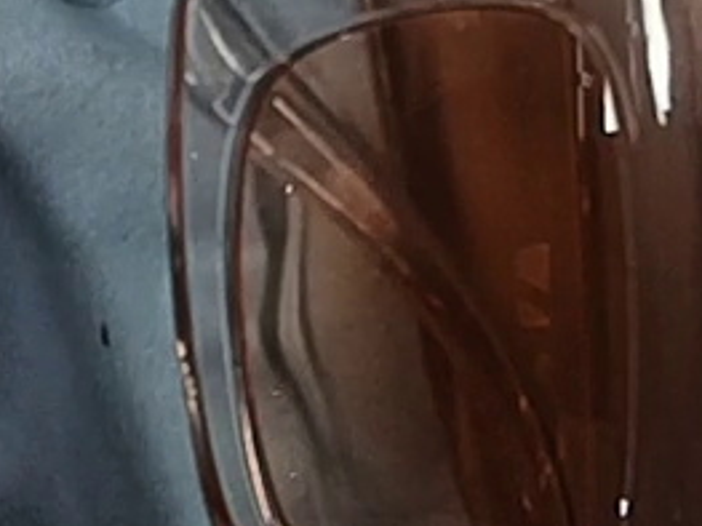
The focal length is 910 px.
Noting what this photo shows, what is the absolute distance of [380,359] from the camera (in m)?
0.08

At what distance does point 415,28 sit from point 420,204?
0.01 meters

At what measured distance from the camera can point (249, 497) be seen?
7.9cm

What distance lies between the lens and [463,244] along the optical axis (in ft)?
0.26

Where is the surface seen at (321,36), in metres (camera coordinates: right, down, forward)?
(-0.003, -0.020, 0.078)

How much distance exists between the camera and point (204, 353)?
8.0cm

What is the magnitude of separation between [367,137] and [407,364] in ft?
0.07

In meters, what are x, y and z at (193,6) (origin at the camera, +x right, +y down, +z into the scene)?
(-0.015, -0.023, 0.080)

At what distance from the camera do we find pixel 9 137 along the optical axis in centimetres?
9.5

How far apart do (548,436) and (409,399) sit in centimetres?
1.3

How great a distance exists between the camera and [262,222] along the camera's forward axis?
80 millimetres

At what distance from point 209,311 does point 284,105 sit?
0.02 meters

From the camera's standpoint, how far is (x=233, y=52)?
8.0cm

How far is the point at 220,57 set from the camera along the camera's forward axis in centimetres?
8.0

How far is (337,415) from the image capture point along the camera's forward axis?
79 millimetres

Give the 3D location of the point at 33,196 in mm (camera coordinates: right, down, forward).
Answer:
(-35, -7, 96)
